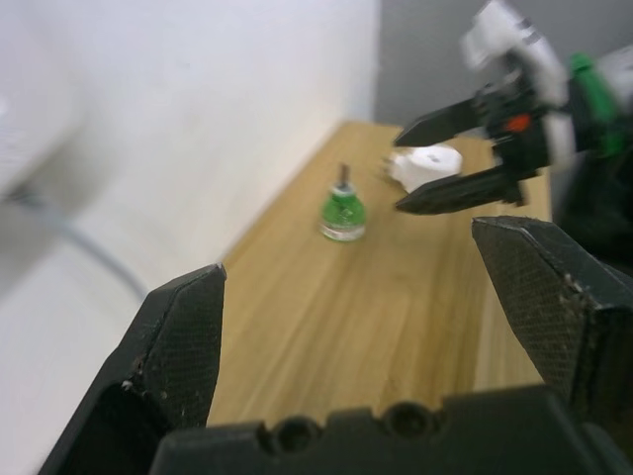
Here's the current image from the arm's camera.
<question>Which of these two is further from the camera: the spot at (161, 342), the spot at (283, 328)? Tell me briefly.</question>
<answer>I'd go with the spot at (283, 328).</answer>
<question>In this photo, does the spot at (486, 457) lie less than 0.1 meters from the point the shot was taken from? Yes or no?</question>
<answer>yes</answer>
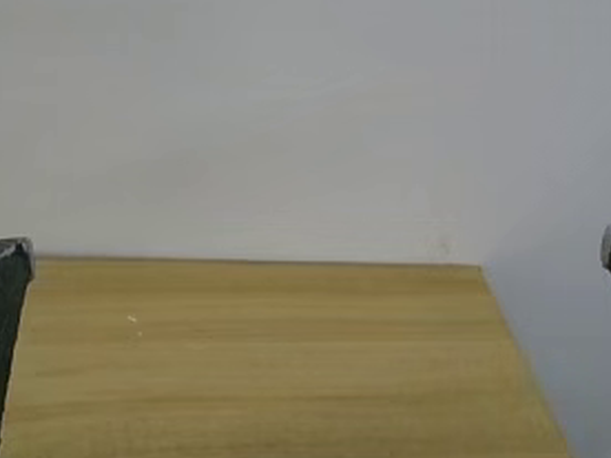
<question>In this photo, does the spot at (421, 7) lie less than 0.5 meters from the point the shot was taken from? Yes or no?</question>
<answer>yes</answer>
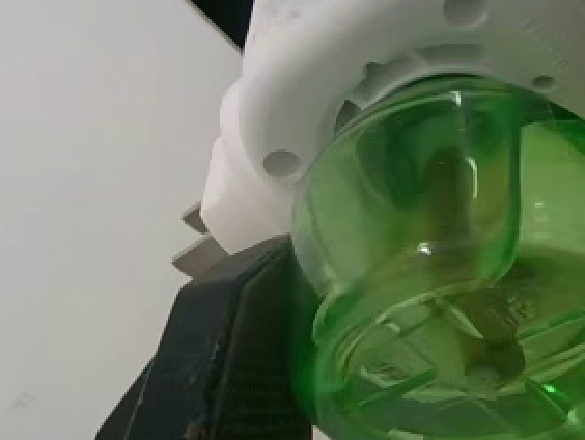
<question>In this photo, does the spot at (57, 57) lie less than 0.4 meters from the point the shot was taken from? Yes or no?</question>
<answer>no</answer>
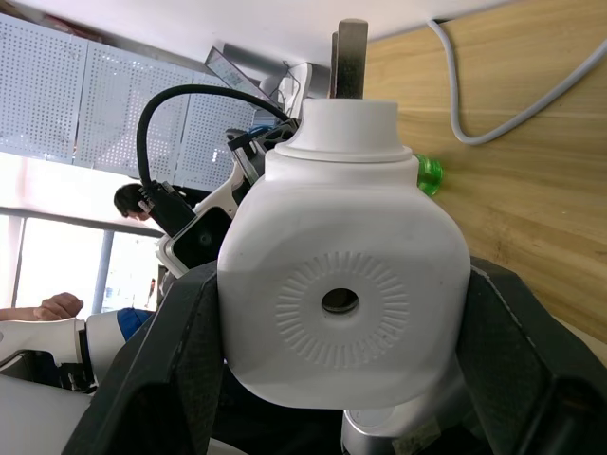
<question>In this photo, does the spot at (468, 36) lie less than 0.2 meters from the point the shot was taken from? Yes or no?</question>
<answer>no</answer>
